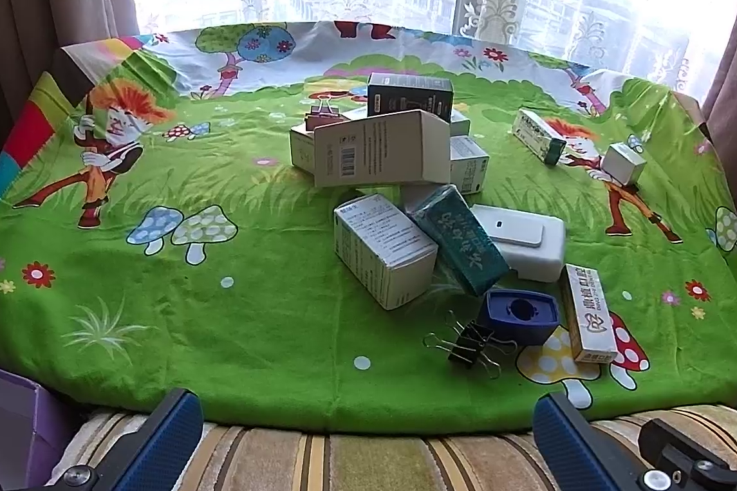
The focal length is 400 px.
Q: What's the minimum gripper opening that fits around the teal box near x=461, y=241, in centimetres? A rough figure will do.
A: approx. 3 cm
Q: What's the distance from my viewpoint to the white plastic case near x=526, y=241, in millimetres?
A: approx. 279 mm
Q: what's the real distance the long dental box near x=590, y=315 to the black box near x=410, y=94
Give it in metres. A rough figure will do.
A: approx. 0.26 m
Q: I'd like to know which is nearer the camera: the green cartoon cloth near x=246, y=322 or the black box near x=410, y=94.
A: the green cartoon cloth
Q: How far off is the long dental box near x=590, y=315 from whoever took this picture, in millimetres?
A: approx. 248 mm
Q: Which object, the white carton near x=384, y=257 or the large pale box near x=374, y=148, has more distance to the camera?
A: the large pale box
